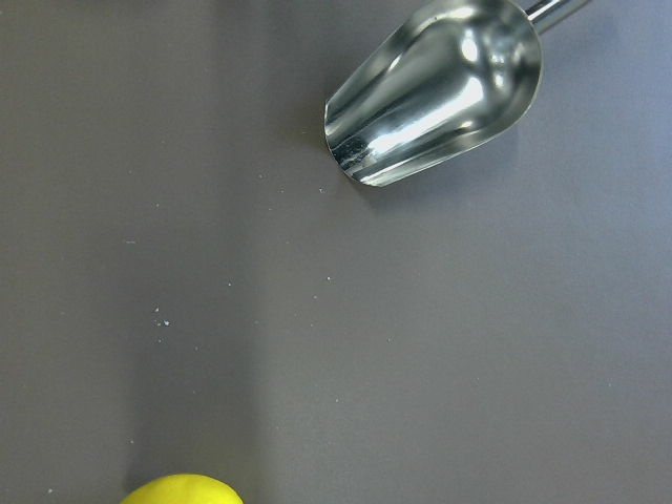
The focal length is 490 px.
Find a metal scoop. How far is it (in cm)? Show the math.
Location: (437, 95)
Opposite edges: (406, 20), (505, 129)
Span in the image = sqrt((505 - 406)^2 + (129 - 20)^2) = 147 px
Actual span: about 9.7 cm
Depth = focal length * actual span / span in the image = 490 * 9.7 / 147 = 32.3 cm
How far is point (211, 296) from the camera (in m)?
0.344
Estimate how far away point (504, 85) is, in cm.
32.4
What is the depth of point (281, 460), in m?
0.346
